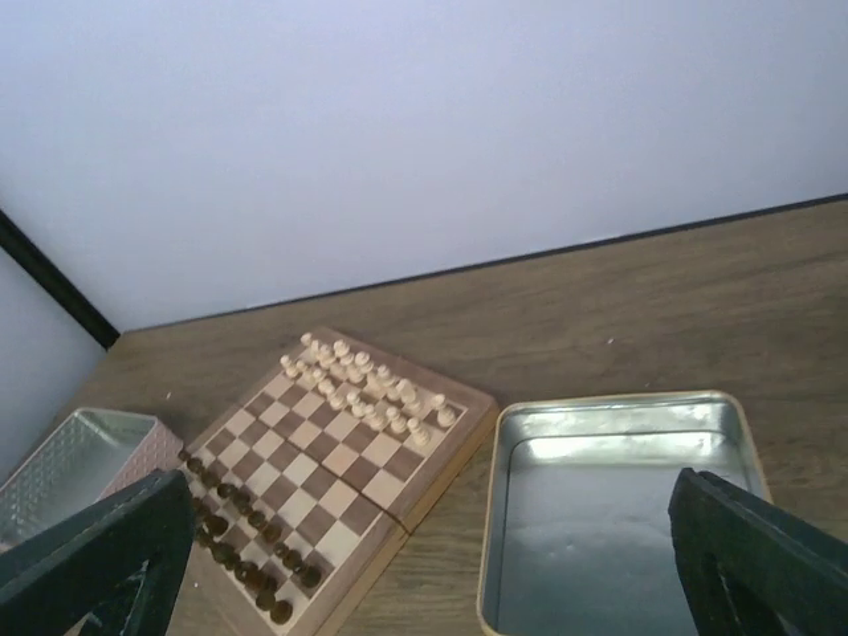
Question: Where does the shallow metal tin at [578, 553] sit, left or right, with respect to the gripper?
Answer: right

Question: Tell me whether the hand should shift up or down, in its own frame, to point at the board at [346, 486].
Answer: down

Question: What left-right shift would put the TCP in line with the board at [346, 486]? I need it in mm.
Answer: 74 mm left

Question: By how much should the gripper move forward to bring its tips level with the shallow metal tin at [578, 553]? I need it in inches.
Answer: 8.1 in

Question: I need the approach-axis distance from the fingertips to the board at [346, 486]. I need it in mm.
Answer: 290 mm

